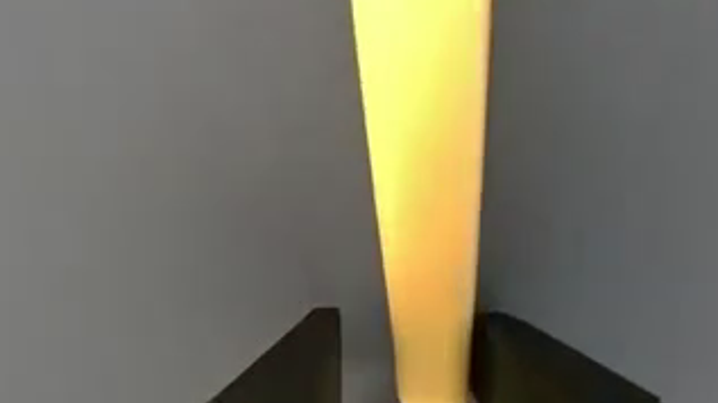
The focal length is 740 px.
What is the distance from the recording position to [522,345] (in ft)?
0.300

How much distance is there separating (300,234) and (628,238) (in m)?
0.046

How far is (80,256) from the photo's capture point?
0.114m

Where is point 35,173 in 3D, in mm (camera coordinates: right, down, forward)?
(-50, -4, 112)

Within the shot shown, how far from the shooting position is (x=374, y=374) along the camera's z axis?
11.1 cm

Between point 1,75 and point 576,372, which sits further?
point 1,75

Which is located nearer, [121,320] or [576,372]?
[576,372]

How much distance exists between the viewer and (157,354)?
4.56 inches

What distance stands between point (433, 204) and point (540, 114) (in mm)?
20

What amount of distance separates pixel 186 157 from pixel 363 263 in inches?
1.20

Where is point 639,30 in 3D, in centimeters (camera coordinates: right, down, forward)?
(3.6, -2.2, 9.6)

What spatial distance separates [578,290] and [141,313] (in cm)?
6.6

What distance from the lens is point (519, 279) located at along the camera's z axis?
105mm

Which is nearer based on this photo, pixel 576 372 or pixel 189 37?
pixel 576 372

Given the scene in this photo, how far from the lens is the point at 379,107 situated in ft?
0.304

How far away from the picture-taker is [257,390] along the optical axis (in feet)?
0.248

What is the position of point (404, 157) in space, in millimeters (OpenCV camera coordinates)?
(6, -6, 94)

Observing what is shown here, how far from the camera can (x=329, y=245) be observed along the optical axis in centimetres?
10.8

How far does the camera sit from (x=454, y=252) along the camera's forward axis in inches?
3.84
